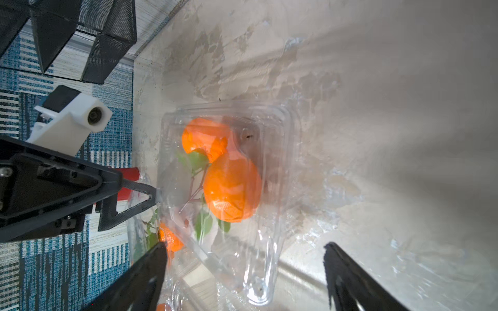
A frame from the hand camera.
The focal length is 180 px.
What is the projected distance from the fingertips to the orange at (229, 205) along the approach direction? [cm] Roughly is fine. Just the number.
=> 7
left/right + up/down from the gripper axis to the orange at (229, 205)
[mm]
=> 18 to the left / 28 down
